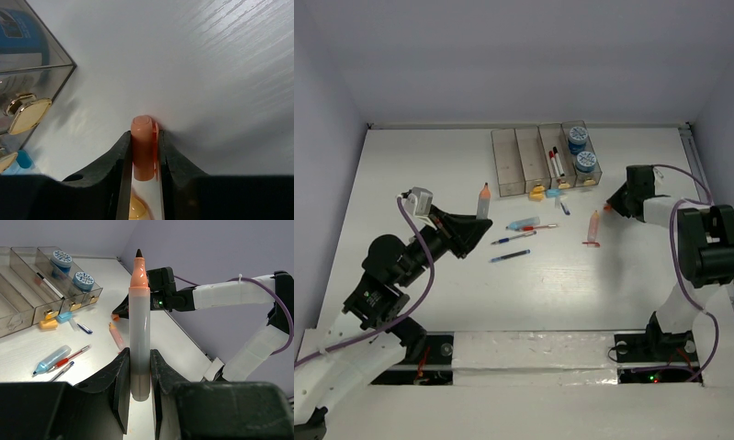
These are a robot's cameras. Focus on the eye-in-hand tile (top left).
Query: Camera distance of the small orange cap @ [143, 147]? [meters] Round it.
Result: The distance from the camera to the small orange cap @ [143, 147] is 0.14m.
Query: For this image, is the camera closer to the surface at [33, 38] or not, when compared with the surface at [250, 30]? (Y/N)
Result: N
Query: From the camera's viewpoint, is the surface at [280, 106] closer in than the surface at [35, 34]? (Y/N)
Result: Y
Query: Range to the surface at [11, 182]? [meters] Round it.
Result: The distance between the lens and the surface at [11, 182] is 0.03m.
